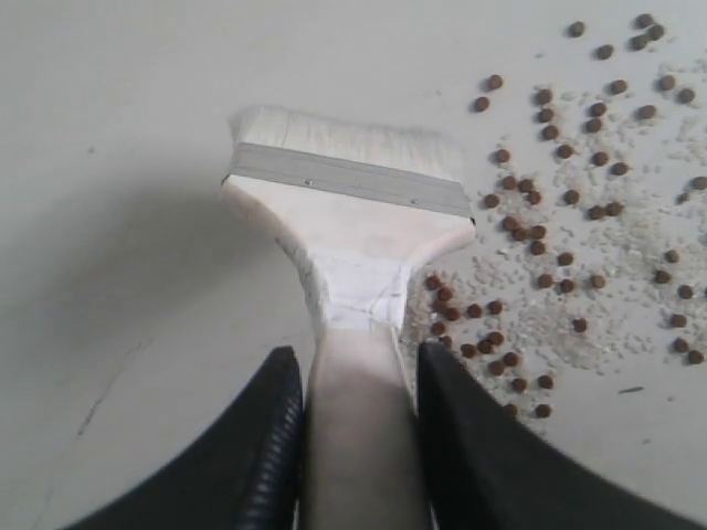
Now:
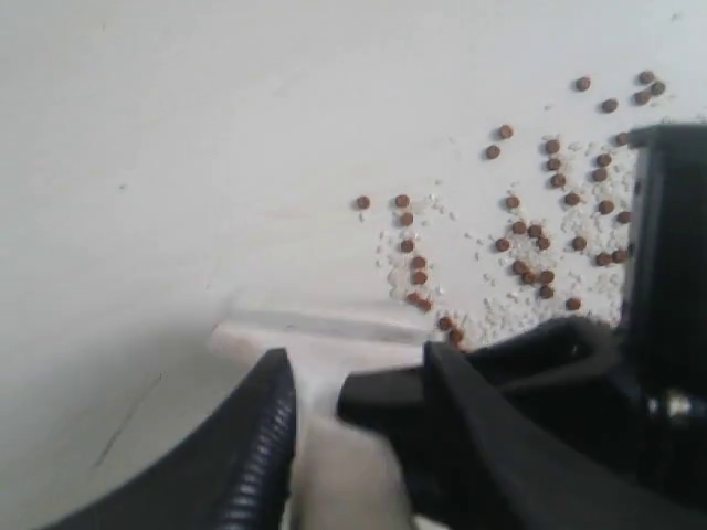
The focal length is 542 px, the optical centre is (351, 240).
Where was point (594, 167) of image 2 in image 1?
[588, 117]
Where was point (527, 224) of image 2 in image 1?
[518, 179]
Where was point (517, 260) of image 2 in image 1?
[507, 216]
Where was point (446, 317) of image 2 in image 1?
[434, 276]
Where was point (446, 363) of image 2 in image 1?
on the gripper
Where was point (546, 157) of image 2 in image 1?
[538, 108]
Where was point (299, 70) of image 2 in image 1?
[277, 18]
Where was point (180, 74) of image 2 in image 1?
[151, 26]
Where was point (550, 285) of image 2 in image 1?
[542, 241]
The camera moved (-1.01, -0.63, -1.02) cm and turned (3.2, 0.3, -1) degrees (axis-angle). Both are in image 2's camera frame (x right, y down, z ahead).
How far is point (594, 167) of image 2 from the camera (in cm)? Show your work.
Same point in image 1: (588, 117)
Lens distortion: small
Corrected for the turn = (588, 117) rotated by (-3.2, -0.3, 1) degrees = (584, 153)
Disparity in y = 153 - 167 = -14 px
Pixels from centre = 153 - 240 = -87 px
Depth = (focal length * move down - pixels from centre * move ahead) / disparity = (542 * (-0.63) - (-87) * (-1.02)) / (-14) = (-341.46 - 88.74) / (-14) = -430.2 / (-14) = 30.7 cm
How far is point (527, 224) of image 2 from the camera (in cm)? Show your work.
Same point in image 1: (518, 179)
Lens distortion: small
Corrected for the turn = (518, 179) rotated by (-3.2, -0.3, 1) degrees = (515, 212)
Disparity in x = 515 - 527 = -12 px
Pixels from centre = 515 - 351 = 164 px
Depth = (focal length * move right - pixels from centre * move ahead) / disparity = (542 * (-1.01) - 164 * (-1.02)) / (-12) = (-547.42 - (-167.28)) / (-12) = -380.14 / (-12) = 31.7 cm
